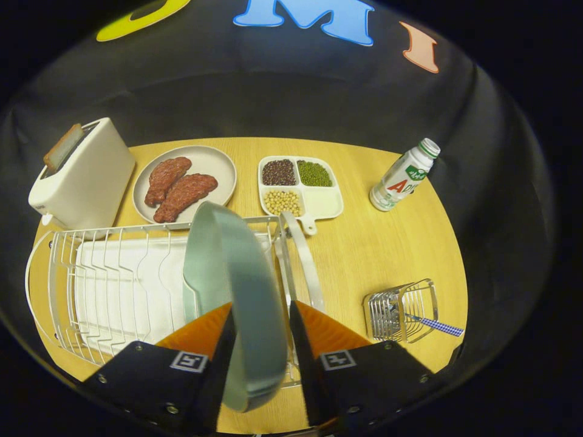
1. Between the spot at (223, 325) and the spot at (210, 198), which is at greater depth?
spot at (210, 198)
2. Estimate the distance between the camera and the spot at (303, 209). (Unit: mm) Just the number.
340
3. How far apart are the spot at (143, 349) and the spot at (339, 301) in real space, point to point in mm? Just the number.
285
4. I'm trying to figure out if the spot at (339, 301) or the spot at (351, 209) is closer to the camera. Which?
spot at (339, 301)
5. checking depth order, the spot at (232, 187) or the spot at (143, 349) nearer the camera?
spot at (143, 349)
